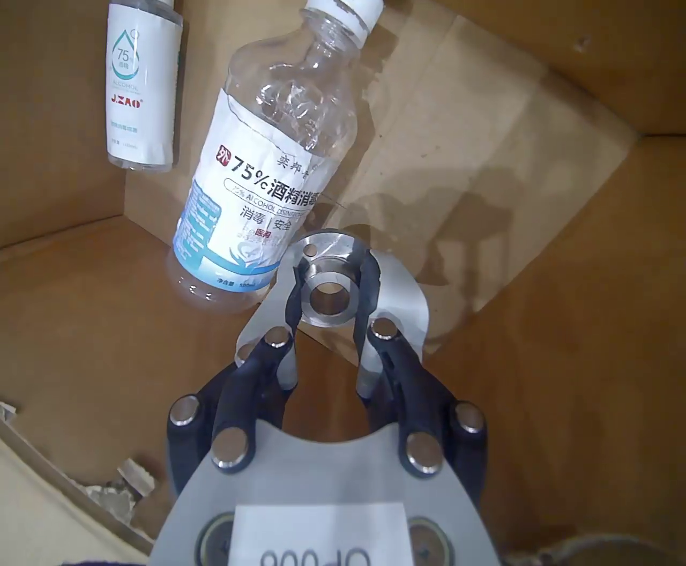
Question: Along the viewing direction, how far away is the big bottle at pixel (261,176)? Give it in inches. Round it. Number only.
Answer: 4

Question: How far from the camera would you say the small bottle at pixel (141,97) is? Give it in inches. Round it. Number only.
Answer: 6

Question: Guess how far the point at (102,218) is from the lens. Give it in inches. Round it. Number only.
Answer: 8

